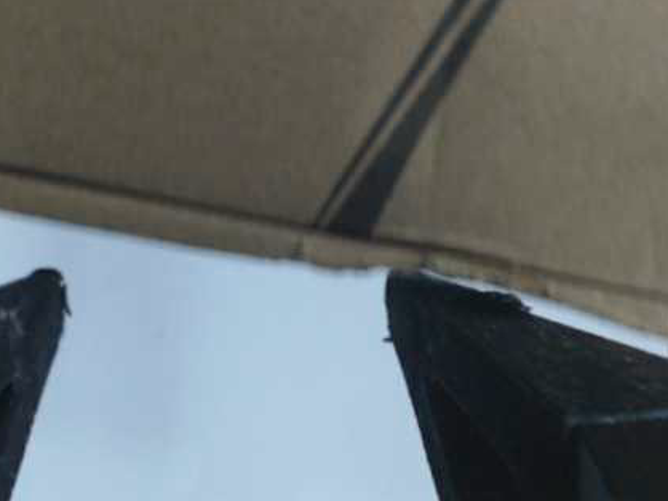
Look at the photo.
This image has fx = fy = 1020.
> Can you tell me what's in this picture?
It's a blurry close-up of two dark gripper fingers in front of a brown cardboard surface, with a pale bluish-white area below it.
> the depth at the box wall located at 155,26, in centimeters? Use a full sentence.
Seen from the camera, the box wall located at 155,26 lies at a depth of 12.5 cm.
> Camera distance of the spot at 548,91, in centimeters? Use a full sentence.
The spot at 548,91 has a depth from the camera of 11.3 cm.
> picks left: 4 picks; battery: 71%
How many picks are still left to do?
4 picks
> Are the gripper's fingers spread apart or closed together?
They are spread apart.
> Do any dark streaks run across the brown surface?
Yes, dark shadow-like streaks run across it.
